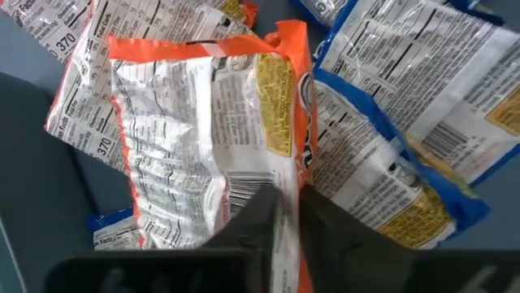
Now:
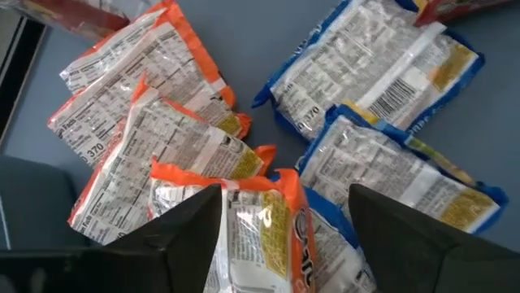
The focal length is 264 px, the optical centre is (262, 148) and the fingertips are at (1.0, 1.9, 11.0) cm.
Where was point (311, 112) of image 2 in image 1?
out of view
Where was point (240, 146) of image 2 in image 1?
[243, 30]
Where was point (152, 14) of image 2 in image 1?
out of view
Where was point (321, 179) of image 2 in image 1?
[348, 64]
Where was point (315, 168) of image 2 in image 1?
[341, 51]
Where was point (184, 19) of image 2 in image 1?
out of view
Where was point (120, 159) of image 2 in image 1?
[91, 42]
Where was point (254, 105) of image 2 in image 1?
out of view
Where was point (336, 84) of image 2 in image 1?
out of view
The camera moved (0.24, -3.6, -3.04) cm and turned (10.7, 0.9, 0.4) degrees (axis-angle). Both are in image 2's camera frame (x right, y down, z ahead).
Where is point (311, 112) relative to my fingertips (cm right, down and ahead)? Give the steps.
Match in image 1: out of view, so can't triangulate
Depth: about 18.8 cm
Right of the camera = (x - centre x) * depth / focal length = (311 - 262) * 18.8 / 264 = 3.5 cm
Down from the camera = (y - centre y) * depth / focal length = (112 - 148) * 18.8 / 264 = -2.6 cm
From the fingertips = (right, down, depth) - fingertips = (3.5, -2.6, 18.8) - (1.0, 1.9, 11.0) = (2.5, -4.5, 7.8) cm
Would the fingertips close on that exact spot? no
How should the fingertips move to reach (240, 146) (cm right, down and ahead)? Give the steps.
Match in image 1: (243, 30)
Lens distortion: small
Corrected for the turn = (243, 30) rotated by (-10.7, -0.9, -0.4) degrees = (240, 85)
Shift in y = 85 - 146 = -61 px
Pixels from centre = 85 - 148 = -63 px
Depth = (focal length * move down - pixels from centre * move ahead) / shift = (264 * (-3.6) - (-63) * (-3.04)) / (-61) = (-950.4 - 191.52) / (-61) = -1141.92 / (-61) = 18.7 cm
Right of the camera = (x - centre x) * depth / focal length = (240 - 262) * 18.7 / 264 = -1.6 cm
Down from the camera = (y - centre y) * depth / focal length = (146 - 148) * 18.7 / 264 = -0.1 cm
From the fingertips = (right, down, depth) - fingertips = (-1.6, -0.1, 18.7) - (1.0, 1.9, 11.0) = (-2.6, -2.0, 7.7) cm
Would the fingertips close on that exact spot? no
